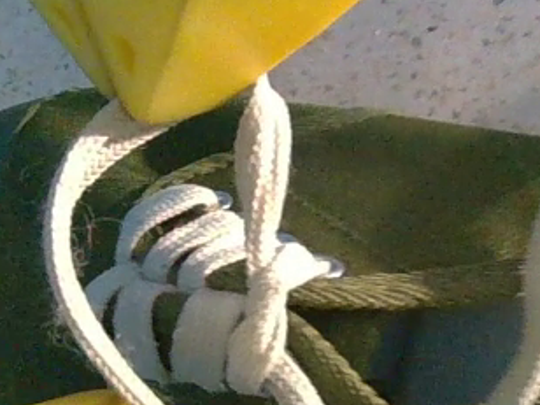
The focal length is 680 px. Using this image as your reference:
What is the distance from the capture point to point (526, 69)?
0.586 feet

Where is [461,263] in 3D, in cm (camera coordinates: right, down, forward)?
(3.4, 1.1, 11.8)

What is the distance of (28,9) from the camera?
0.843ft

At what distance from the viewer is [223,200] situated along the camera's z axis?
0.136 m

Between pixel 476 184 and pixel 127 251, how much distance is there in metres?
0.065

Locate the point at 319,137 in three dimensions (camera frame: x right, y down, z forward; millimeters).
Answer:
(11, -14, 144)

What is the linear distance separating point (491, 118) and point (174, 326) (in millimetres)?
111

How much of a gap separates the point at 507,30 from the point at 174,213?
0.113 metres

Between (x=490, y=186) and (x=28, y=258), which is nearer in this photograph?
(x=490, y=186)

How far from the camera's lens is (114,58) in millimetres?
84

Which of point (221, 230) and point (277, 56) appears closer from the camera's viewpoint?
point (277, 56)

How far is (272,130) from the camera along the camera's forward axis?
0.097 meters

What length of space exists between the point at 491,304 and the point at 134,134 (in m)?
0.062

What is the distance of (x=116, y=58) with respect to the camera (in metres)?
0.084

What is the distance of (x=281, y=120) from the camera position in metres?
0.098

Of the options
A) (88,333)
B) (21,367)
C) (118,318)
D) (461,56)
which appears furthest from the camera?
(461,56)

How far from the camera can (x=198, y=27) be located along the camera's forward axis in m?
0.071

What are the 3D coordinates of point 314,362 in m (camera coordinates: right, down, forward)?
(0.006, 0.023, 0.097)

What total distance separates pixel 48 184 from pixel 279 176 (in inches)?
3.53

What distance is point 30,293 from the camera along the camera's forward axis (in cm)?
16.5

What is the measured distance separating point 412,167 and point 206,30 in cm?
7.0

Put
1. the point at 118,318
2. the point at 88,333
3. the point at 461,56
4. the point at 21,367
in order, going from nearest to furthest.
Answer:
the point at 88,333, the point at 118,318, the point at 21,367, the point at 461,56

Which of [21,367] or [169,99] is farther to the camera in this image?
[21,367]
